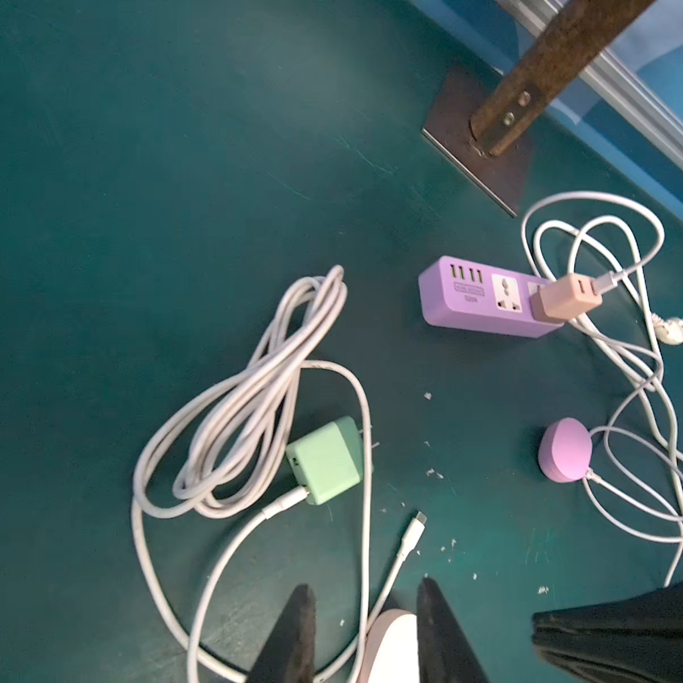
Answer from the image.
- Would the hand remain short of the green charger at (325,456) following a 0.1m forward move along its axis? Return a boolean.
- True
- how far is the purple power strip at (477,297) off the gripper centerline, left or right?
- Right 0.096m.
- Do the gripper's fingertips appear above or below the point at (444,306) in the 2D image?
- Below.
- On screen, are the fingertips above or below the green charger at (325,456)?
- Below.
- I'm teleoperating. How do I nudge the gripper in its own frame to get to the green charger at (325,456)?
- Left 0.025m, then down 0.064m, then forward 0.128m.
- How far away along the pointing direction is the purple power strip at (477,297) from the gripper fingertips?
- About 0.258m.
